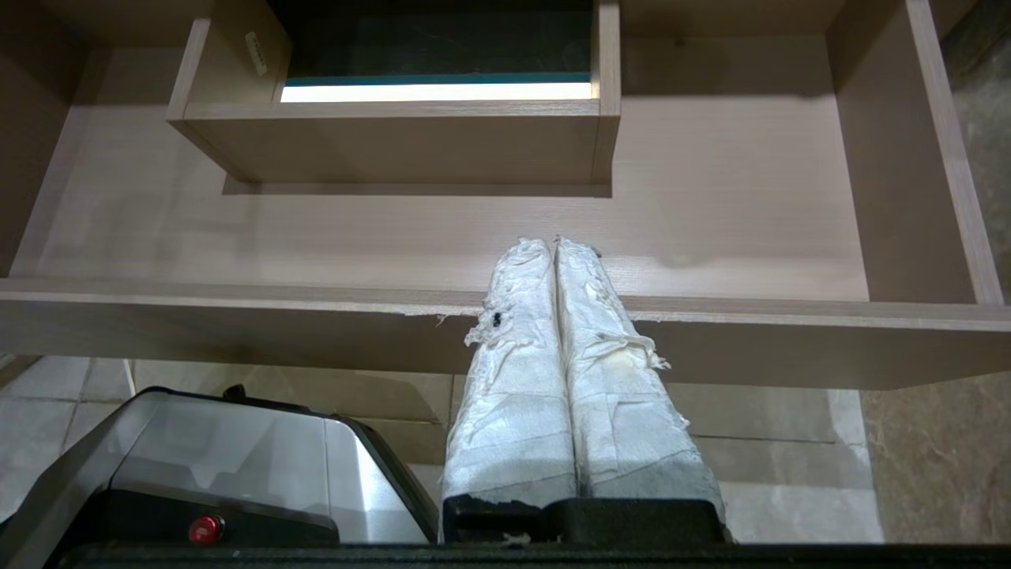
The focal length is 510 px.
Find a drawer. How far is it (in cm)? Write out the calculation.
Position in the image: (784, 224)
Opposite edges: (38, 194), (975, 194)
Apparent size = 975 - 38 = 937 px
True size ≈ 94.3 cm
Distance from the camera = focal length · true size / apparent size = 510 · 94.3 / 937 = 51.3 cm
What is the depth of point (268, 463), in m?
0.49
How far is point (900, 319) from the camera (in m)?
0.28
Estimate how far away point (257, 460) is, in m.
0.49
